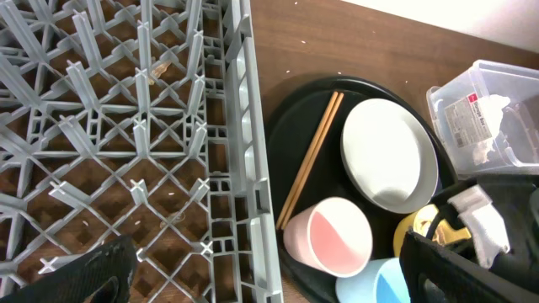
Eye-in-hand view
> Suppose the picture is rotated 270 degrees counterclockwise. Is the grey rack at (53, 105) then in the top or bottom half?
Top
> If you pull the grey rack at (53, 105) toward the centre of the photo, on which side of it are you, left or right?
Right
